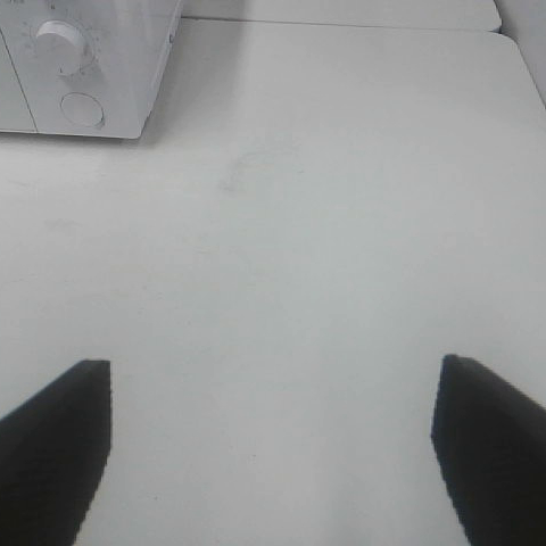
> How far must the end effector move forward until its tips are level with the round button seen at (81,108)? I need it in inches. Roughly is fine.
roughly 16 in
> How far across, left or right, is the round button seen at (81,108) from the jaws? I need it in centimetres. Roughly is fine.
left 16 cm
